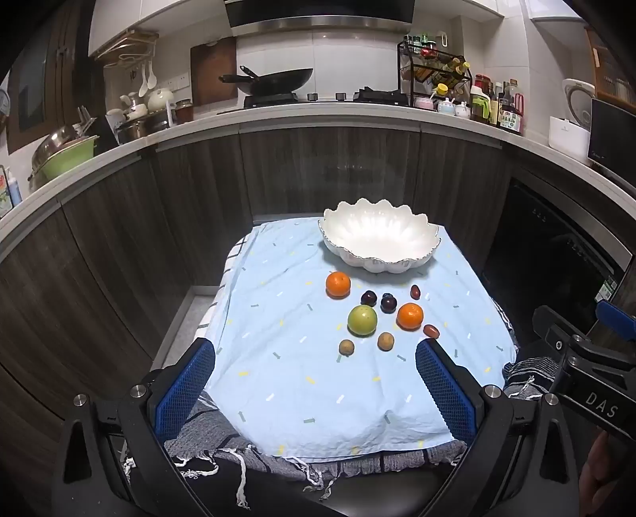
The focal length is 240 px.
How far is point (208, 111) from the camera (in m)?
1.018
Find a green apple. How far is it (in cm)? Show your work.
Location: (363, 318)
Edge pixels: (360, 335), (364, 305)
Apparent size = √((364 − 360)² + (335 − 305)²) = 30 px
Actual size ≈ 4.8 cm
Depth = focal length × actual size / apparent size = 240 × 4.8 / 30 = 38.4 cm
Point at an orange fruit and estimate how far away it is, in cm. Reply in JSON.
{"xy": [409, 315], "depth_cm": 37.4}
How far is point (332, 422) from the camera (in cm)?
26.7
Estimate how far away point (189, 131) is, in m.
0.633
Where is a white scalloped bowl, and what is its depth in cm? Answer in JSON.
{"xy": [378, 238], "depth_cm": 61.3}
